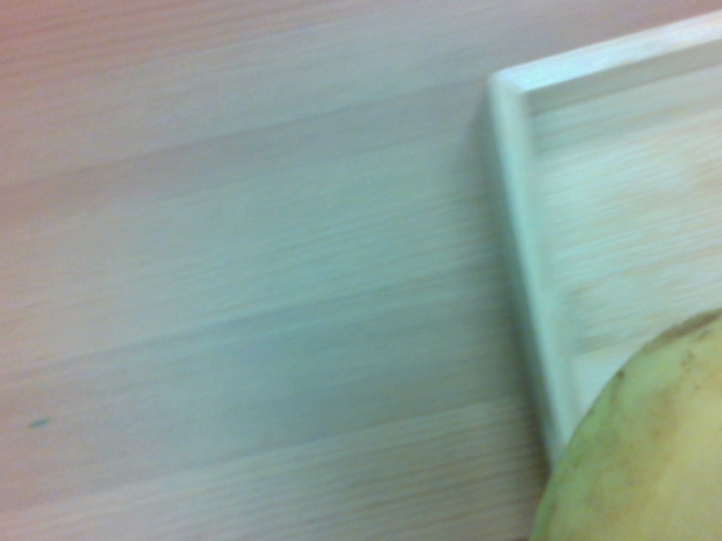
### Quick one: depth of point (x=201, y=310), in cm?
29.5 cm

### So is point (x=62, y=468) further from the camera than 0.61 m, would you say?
no

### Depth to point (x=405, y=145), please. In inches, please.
11.8 in

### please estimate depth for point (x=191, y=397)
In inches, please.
11.5 in

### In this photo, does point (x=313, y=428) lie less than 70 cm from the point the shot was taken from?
yes

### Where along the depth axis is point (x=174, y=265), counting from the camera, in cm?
29.8 cm

